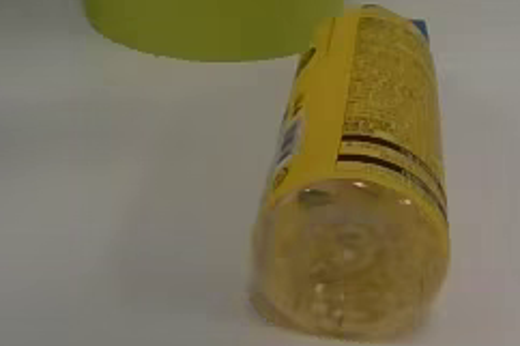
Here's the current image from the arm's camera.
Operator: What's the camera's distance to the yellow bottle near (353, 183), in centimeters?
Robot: 24.8
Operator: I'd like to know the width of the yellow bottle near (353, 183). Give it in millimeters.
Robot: 57
